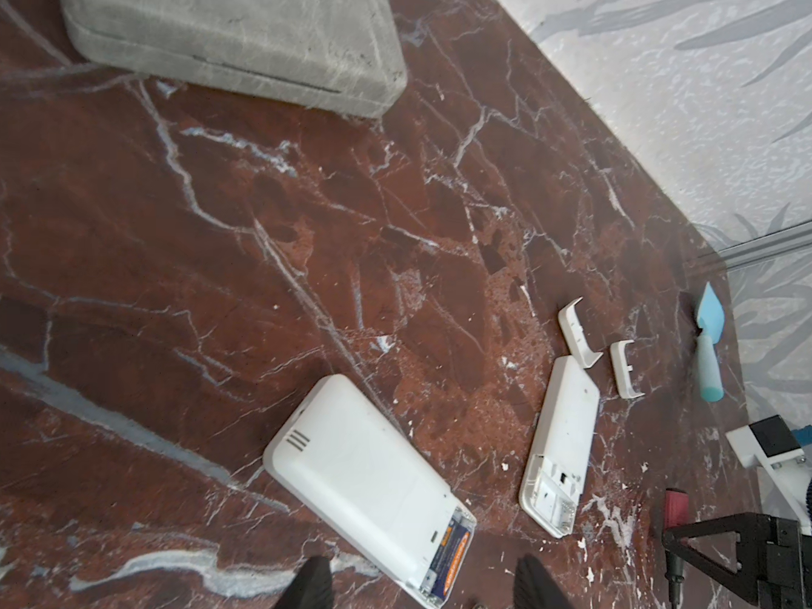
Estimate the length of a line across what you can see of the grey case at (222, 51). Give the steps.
Actual size ≈ 15.8 cm
Edges: (78, 51), (402, 51)
Size in pixels = 402 - 78 = 324 px
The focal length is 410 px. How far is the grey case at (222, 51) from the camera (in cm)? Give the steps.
Depth = focal length * actual size / size in pixels = 410 * 15.8 / 324 = 20.0 cm
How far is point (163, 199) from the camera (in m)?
0.182
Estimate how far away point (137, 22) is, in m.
0.161
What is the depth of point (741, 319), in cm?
78.0
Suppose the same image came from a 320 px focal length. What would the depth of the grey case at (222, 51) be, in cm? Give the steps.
Depth = focal length * actual size / size in pixels = 320 * 15.8 / 324 = 15.6 cm
